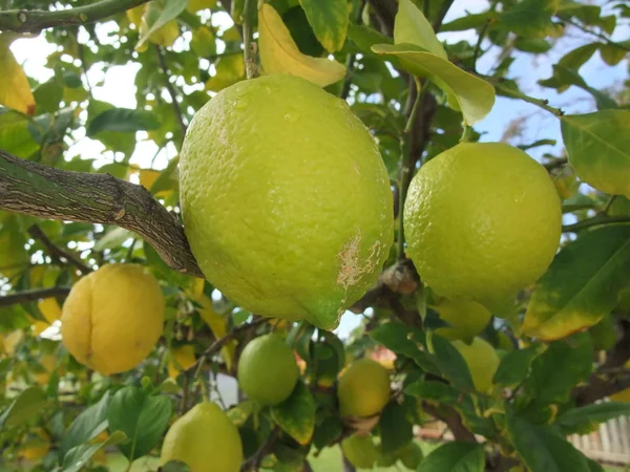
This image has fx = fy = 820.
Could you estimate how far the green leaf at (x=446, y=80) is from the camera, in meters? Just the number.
0.31
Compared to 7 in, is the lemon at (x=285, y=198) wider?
No.
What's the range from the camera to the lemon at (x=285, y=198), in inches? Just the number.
12
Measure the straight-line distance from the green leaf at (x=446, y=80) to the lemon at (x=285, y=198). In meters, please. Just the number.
0.08
